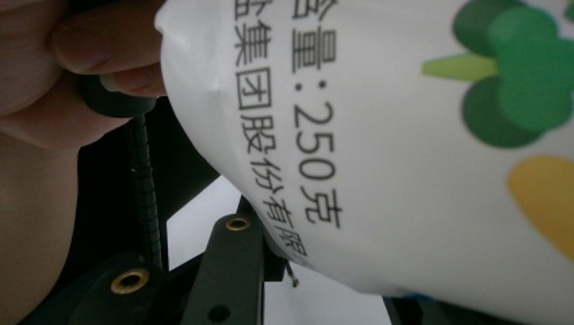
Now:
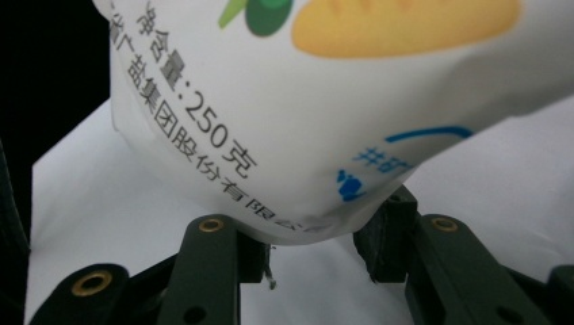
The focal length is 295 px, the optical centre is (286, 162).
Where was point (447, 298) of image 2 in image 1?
on the gripper
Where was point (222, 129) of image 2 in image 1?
moved
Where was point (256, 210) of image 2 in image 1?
on the gripper
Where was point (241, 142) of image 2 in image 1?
moved
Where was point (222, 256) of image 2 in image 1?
on the gripper
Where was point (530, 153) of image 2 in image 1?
out of view
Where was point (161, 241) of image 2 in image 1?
out of view
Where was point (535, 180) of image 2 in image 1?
out of view
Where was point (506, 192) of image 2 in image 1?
out of view
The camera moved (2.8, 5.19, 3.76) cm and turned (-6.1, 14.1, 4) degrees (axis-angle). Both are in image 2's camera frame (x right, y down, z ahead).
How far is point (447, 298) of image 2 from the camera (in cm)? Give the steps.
In image 1: it moves with the camera, so can't triangulate
Estimated depth ≈ 5.4 cm
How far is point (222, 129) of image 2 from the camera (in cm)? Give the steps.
In image 1: it moved, so can't triangulate
Estimated depth ≈ 5.7 cm
